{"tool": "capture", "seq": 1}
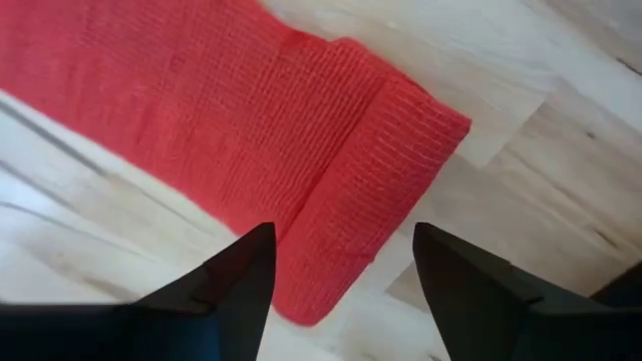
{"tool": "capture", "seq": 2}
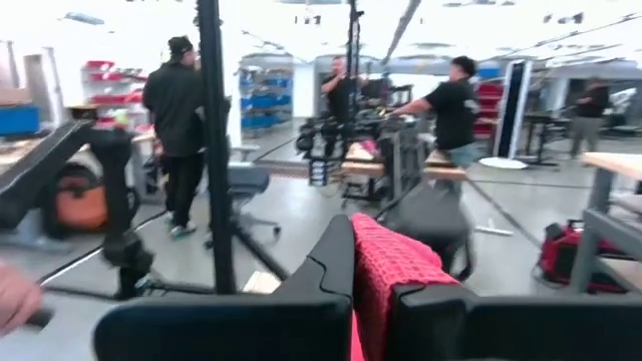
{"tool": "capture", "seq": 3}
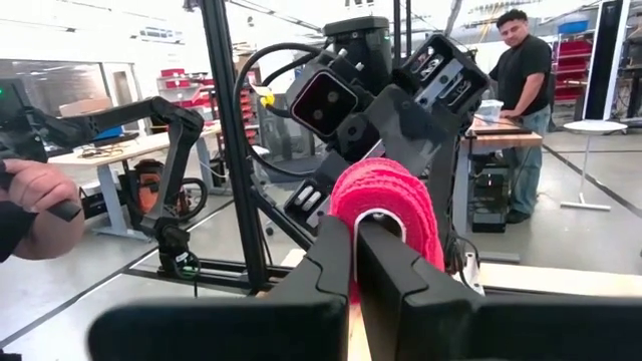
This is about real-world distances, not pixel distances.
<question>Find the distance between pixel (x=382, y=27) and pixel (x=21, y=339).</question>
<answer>255.1 cm</answer>
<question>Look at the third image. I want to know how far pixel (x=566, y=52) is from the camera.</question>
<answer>472.6 cm</answer>
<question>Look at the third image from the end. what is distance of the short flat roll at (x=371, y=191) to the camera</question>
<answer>11.3 cm</answer>
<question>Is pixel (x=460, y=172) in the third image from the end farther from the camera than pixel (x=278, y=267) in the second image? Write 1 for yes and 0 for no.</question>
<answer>0</answer>
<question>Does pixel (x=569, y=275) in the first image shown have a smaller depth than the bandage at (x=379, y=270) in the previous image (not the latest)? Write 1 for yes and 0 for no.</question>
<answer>0</answer>
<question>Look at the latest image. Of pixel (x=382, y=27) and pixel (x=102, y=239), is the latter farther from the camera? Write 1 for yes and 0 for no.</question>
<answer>1</answer>
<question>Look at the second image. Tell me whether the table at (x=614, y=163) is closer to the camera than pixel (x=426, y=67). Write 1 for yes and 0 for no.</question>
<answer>1</answer>
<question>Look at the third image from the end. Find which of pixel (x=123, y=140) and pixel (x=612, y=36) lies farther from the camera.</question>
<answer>Pixel (x=123, y=140)</answer>
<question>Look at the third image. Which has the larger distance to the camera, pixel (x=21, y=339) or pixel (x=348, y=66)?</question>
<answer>Pixel (x=21, y=339)</answer>
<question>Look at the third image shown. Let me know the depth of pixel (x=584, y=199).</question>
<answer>288.0 cm</answer>
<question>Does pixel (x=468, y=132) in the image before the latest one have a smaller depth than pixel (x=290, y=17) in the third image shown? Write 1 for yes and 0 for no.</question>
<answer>1</answer>
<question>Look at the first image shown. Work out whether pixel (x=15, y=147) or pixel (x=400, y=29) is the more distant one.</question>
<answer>Pixel (x=15, y=147)</answer>
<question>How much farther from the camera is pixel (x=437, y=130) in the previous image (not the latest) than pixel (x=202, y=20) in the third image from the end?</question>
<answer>241.9 cm</answer>
